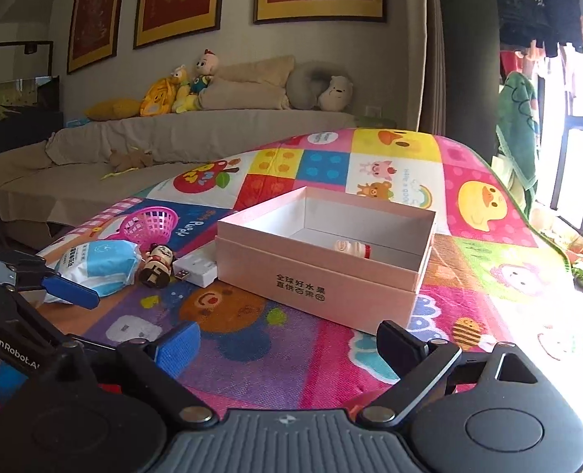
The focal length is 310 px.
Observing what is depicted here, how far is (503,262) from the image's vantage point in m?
0.406

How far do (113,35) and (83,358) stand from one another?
97.79 inches

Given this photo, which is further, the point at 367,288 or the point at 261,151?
the point at 261,151

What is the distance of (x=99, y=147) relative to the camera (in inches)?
64.79

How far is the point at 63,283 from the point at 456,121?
1.152 metres

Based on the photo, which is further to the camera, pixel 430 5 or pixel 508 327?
pixel 430 5

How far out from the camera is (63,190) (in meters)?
1.118

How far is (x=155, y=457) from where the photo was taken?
0.126 ft

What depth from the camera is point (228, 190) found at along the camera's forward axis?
0.585 m

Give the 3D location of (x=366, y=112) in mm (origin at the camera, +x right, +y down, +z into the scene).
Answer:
(356, -595, 1367)

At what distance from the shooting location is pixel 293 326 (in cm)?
25.9

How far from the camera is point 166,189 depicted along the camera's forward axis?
60.2 centimetres

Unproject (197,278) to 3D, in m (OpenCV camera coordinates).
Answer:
(-0.096, 0.042, 0.306)

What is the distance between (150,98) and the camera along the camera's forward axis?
1633 millimetres

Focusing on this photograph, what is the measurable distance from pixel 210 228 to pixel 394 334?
0.397 metres

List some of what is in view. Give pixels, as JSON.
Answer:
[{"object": "small white bottle", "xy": [352, 249]}]

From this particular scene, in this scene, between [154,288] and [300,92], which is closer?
[154,288]

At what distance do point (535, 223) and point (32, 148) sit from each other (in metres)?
4.129
